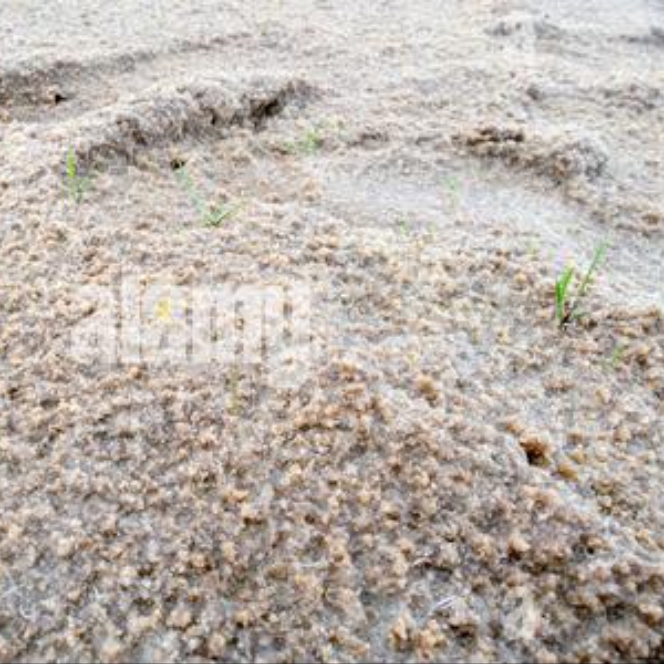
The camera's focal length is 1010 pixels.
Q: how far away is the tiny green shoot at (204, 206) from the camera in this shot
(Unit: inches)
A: 24.2 inches.
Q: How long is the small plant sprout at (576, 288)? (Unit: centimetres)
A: 5.1 centimetres.
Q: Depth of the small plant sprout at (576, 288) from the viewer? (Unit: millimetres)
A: 563 millimetres.
